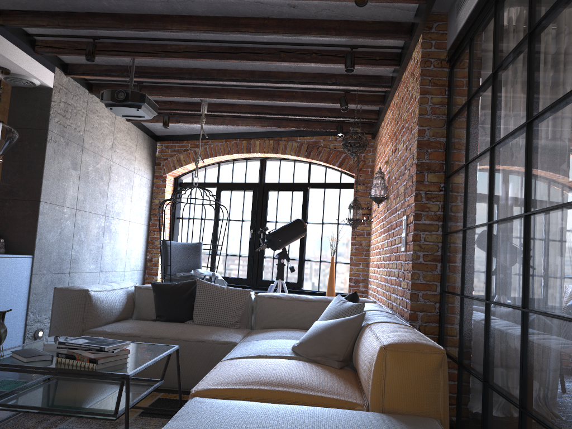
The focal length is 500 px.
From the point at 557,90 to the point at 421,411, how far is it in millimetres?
1333

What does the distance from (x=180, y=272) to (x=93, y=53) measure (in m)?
2.41

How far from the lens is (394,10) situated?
345 centimetres

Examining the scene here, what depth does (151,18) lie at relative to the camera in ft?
12.2

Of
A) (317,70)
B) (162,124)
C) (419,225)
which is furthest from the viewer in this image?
(162,124)

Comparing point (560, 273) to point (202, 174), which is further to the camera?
point (202, 174)

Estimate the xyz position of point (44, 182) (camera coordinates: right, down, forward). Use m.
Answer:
(-2.24, -0.32, 4.61)

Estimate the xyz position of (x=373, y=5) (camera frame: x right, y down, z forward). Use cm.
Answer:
(60, -146, 341)

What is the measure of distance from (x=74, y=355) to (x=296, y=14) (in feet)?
8.88

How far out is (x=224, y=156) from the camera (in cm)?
716

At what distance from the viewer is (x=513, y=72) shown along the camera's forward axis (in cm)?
222

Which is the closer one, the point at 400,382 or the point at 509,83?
the point at 400,382

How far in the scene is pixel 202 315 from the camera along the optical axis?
12.8ft

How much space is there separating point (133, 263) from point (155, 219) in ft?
2.73

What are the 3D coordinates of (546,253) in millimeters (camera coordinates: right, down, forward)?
(939, 130, 1785)

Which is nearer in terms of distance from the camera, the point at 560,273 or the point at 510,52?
the point at 560,273

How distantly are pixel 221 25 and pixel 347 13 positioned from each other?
933mm

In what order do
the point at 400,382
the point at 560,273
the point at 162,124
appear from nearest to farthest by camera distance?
the point at 560,273
the point at 400,382
the point at 162,124

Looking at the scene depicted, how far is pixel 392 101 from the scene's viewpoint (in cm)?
477

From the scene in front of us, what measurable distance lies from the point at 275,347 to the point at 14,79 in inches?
135

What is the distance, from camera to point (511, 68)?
2.24 m

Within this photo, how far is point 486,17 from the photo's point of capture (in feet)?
8.70

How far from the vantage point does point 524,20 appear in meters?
2.12
